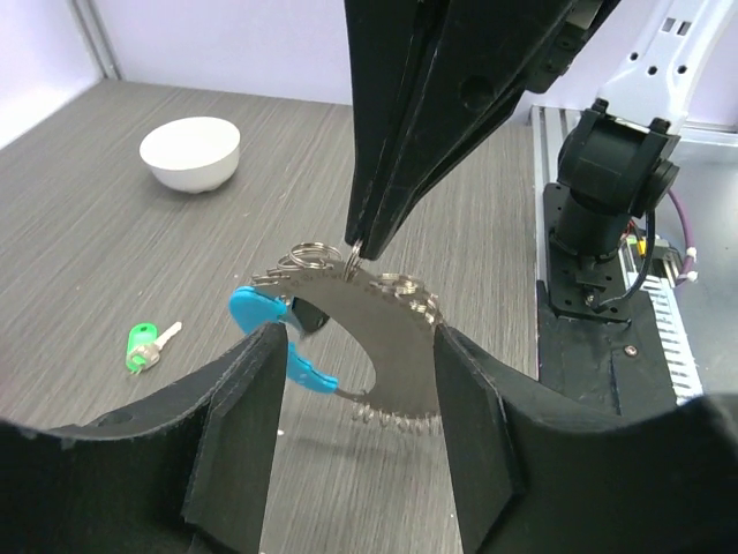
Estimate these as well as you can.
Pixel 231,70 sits 73 centimetres from the camera.
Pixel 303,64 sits 69 centimetres from the camera.
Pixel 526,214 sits 51 centimetres from the camera.
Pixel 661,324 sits 40 centimetres from the camera.
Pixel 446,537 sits 29 centimetres from the camera.
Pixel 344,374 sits 37 centimetres from the camera.
